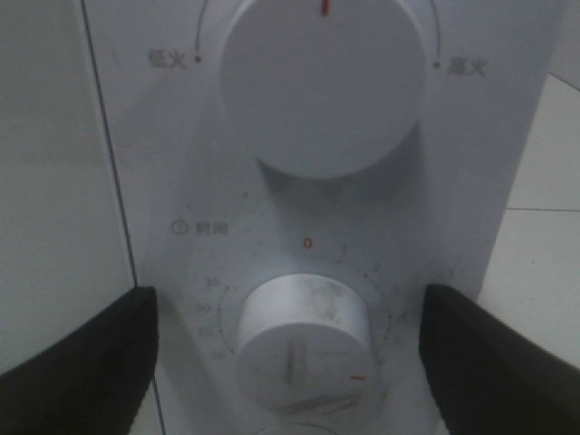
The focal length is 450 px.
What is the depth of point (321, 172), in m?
0.090
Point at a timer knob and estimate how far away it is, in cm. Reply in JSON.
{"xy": [303, 334], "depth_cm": 11.3}
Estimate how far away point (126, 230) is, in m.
0.118
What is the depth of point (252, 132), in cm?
8.6
